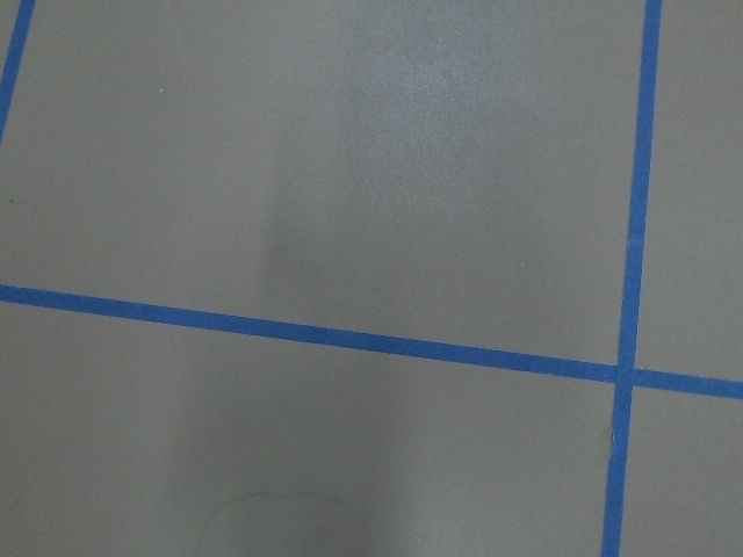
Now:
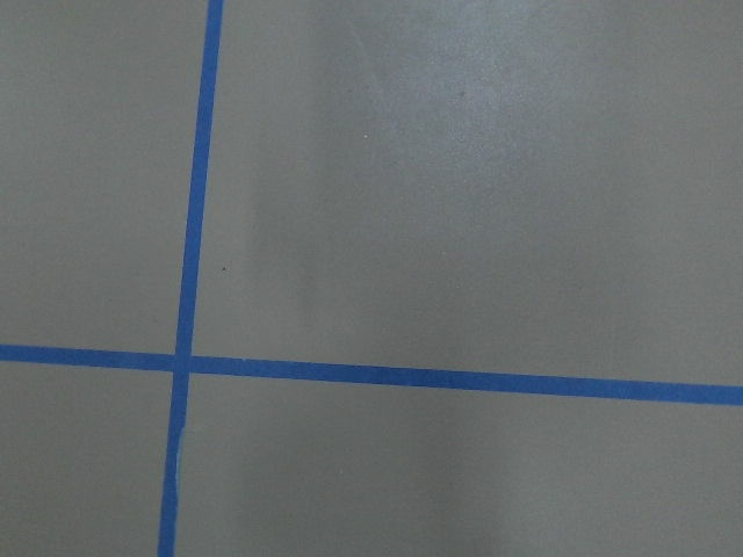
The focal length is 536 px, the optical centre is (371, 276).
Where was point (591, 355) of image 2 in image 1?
[339, 310]
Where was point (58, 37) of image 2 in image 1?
out of view
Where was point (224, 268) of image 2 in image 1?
[14, 201]
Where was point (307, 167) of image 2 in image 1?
[104, 115]
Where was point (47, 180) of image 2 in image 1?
out of view
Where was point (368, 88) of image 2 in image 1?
[171, 49]
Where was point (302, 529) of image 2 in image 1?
[54, 452]
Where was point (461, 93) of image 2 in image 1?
[255, 62]
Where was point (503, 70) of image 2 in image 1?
[295, 46]
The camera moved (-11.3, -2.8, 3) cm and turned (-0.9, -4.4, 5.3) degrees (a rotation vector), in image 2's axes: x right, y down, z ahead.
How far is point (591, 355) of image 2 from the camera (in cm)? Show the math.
In image 1: (339, 310)
Lens distortion: small
With the camera's turn undone = (339, 310) rotated by (0.9, 4.4, -5.3) degrees = (383, 302)
Shift in x = 383 - 591 = -208 px
Pixels from centre = 383 - 371 = 12 px
Depth = (focal length * move right - pixels from centre * move ahead) / shift = (536 * (-11.3) - 12 * 3) / (-208) = (-6056.8 - 36) / (-208) = -6092.8 / (-208) = 29.3 cm
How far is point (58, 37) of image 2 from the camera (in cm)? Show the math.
In image 1: out of view, so can't triangulate
Estimated depth ≈ 34.8 cm
